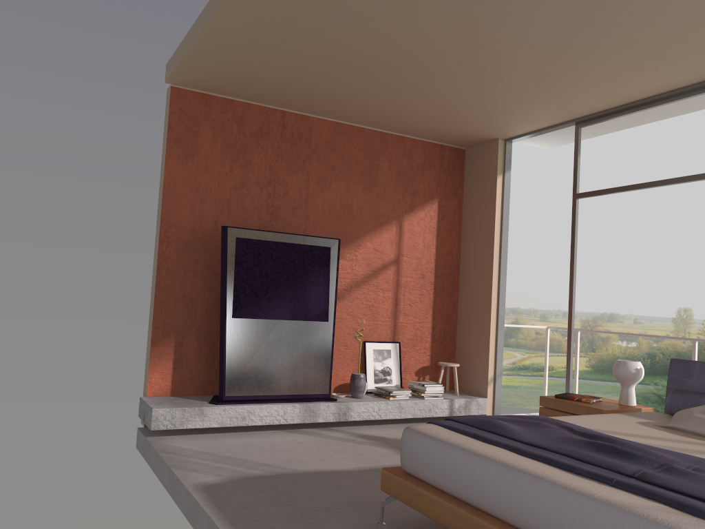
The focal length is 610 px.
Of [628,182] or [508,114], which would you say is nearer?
[508,114]

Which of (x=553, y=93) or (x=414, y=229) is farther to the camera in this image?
(x=414, y=229)

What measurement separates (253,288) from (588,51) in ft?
11.0

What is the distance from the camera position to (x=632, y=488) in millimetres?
2347

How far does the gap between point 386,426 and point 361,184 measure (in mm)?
2561

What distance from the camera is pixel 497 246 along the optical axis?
680cm

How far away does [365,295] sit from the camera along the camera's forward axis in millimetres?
6638

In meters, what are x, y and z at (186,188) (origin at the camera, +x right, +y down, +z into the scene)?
(-1.56, -0.72, 5.74)

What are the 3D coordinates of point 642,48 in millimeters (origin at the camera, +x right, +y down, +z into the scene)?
(2068, -1541, 4360)

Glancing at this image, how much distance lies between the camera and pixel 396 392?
20.3ft

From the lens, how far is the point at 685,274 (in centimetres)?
2202

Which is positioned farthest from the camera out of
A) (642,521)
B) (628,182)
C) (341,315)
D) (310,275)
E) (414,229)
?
(628,182)

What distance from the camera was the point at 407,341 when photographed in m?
6.88

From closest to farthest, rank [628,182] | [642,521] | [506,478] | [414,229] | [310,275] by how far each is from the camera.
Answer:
[642,521] → [506,478] → [310,275] → [414,229] → [628,182]

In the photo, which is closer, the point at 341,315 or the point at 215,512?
the point at 215,512

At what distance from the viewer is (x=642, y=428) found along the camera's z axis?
374cm

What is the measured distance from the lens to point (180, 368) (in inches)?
223

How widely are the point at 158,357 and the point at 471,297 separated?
3498 millimetres

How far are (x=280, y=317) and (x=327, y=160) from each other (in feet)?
5.96

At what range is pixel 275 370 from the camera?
5614 mm

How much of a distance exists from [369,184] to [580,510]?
15.7ft

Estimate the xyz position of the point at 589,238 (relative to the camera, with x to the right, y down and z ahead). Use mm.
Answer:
(8825, -961, 22718)

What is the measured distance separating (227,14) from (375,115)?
2.35 m
